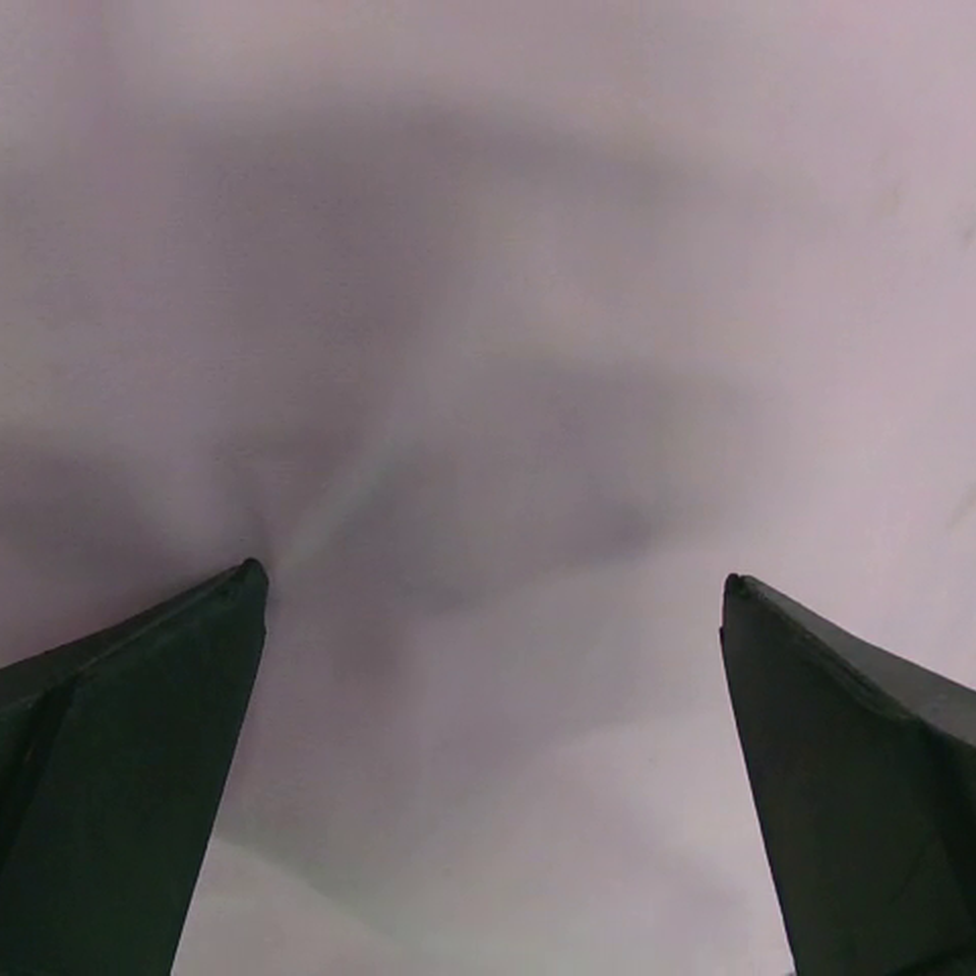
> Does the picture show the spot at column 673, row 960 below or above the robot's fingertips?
In the picture, the spot at column 673, row 960 is below the robot's fingertips.
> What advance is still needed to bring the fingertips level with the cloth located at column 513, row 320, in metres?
The forward distance from the fingertips along the gripper's pointing direction to the cloth is 0.043 m.
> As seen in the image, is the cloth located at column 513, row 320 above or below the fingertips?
The cloth located at column 513, row 320 appears above the fingertips in the image.
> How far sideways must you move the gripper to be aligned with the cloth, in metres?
With respect to the gripper tips, the lateral displacement of the cloth is 0.004 m to the right.
